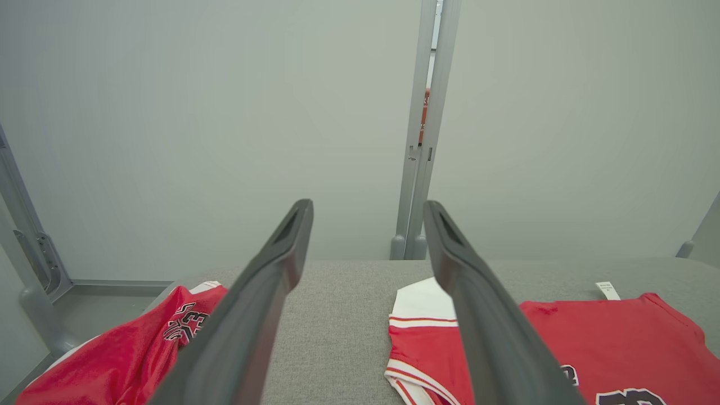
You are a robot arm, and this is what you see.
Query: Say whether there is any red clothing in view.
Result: Yes, there is.
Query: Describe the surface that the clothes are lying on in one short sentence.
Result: The clothes are on a grey, fabric-like surface in front of pale panels.
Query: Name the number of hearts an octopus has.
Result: An octopus has three hearts.
Query: Give the depth of point (283, 27) relative to the camera. Measure in inches. Tell me briefly.
Result: Point (283, 27) has a depth from the camera of 22.8 inches.
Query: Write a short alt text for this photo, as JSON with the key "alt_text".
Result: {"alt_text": "Two gripper fingers above a grey surface with red and white garments on either side"}
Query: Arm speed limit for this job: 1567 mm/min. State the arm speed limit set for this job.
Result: 1567 mm/min
